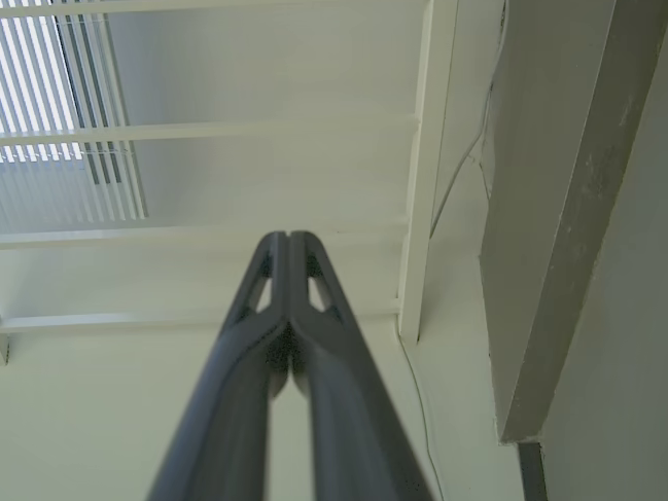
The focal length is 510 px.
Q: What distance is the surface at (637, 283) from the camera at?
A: The distance between the lens and the surface at (637, 283) is 73.4 cm.
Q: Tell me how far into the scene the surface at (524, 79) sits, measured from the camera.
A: The surface at (524, 79) lies at roughly 84.2 cm from the camera.
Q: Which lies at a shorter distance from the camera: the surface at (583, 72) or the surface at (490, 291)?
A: Between the surface at (490, 291) and the surface at (583, 72), the nearer to the camera turns out to be the surface at (583, 72).
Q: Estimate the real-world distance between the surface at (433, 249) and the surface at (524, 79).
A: The actual distance between the surface at (433, 249) and the surface at (524, 79) is close to 39.0 cm.
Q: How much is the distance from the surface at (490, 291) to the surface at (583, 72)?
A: Measured point to point, the surface at (490, 291) and the surface at (583, 72) are 48.7 cm apart.
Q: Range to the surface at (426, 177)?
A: The surface at (426, 177) has a depth from the camera of 85.9 cm.
